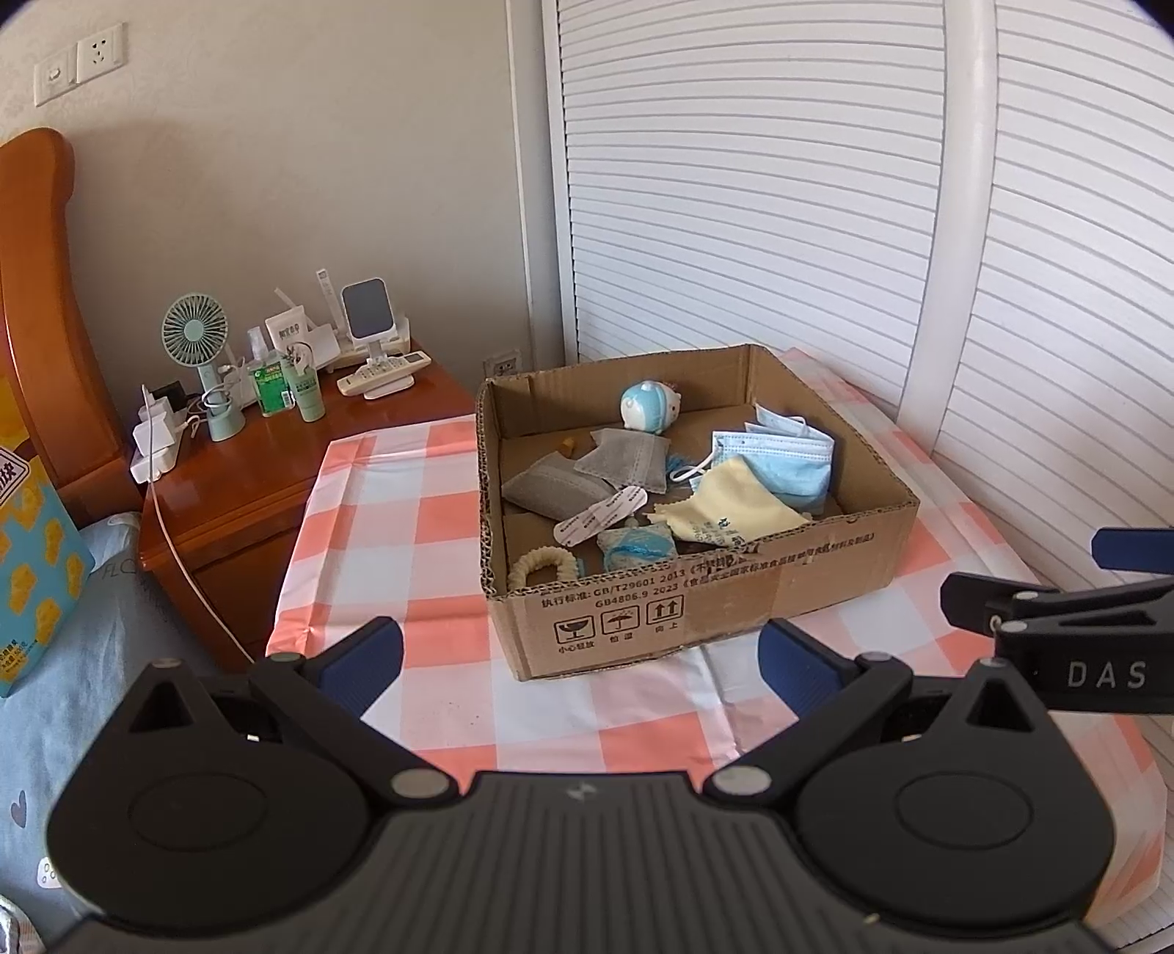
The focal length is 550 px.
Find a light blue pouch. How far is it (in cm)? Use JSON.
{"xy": [637, 547], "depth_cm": 32.8}
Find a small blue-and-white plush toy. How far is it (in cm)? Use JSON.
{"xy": [650, 406], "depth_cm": 44.3}
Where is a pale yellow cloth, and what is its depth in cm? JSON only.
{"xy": [727, 514], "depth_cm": 34.8}
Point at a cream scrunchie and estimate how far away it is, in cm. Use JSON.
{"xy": [542, 560], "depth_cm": 34.1}
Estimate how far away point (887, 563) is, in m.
0.303
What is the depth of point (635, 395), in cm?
44.6
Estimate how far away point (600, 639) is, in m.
0.287
